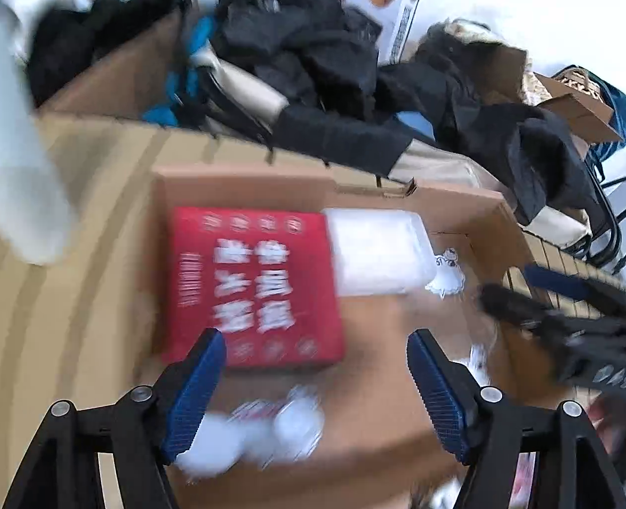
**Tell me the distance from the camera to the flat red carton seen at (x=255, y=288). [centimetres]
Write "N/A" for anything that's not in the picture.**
Estimated at 18.4 cm.

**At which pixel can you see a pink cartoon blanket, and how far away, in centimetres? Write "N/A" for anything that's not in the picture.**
N/A

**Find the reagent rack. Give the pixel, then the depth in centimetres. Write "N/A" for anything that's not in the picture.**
N/A

